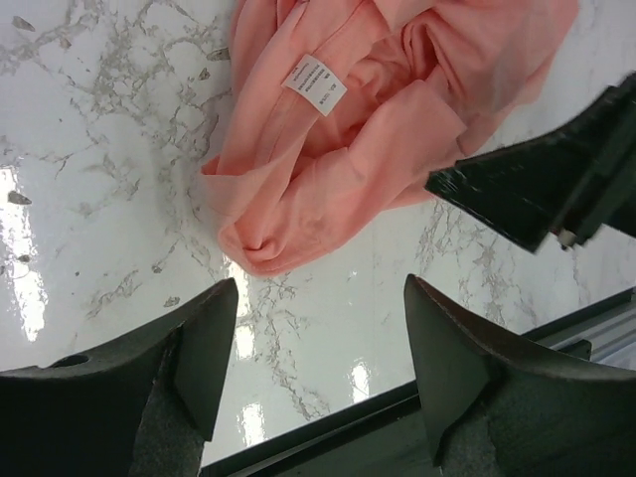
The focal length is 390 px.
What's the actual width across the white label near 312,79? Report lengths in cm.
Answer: 3.3 cm
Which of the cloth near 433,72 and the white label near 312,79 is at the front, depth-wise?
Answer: The white label
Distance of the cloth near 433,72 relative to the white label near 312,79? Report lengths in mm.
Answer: 103 mm
